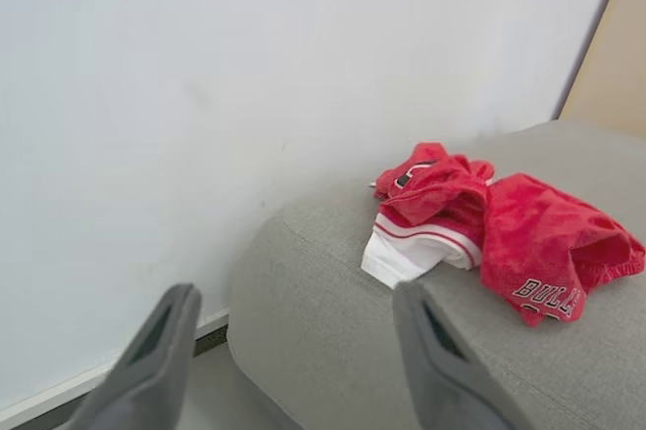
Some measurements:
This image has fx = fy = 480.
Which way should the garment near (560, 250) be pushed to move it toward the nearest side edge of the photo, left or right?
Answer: right
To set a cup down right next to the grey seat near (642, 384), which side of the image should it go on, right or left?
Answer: right
